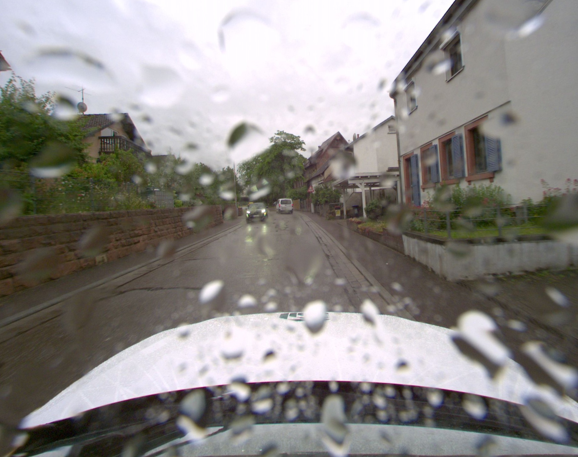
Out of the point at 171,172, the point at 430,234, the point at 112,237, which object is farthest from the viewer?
the point at 171,172

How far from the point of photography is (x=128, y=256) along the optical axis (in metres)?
9.74

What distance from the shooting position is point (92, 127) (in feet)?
34.7

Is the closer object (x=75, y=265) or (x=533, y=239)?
(x=533, y=239)

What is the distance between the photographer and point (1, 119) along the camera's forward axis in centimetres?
784

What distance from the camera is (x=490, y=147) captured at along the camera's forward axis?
754cm

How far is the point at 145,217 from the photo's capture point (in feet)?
36.9

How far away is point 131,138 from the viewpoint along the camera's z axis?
25.3 m

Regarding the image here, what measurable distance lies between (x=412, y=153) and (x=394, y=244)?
656 cm

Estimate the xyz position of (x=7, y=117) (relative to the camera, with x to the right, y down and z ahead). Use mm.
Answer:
(-7102, -2795, 7615)

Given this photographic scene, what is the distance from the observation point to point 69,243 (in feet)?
24.6

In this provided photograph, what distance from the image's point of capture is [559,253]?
16.3 feet

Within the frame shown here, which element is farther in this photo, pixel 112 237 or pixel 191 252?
pixel 191 252

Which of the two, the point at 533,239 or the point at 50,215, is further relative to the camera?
the point at 50,215

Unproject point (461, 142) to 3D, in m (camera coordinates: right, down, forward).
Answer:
(5.39, -2.63, 8.92)

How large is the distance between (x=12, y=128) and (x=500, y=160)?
12.6 metres

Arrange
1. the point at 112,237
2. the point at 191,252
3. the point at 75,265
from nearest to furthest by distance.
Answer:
the point at 75,265, the point at 112,237, the point at 191,252

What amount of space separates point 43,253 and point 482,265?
8710 mm

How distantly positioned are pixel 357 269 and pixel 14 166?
9426mm

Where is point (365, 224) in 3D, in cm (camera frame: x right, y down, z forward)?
(321, -19, 1227)

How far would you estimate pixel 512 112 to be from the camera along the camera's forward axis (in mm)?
6819

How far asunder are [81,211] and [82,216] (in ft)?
1.50

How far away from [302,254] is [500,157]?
575 centimetres
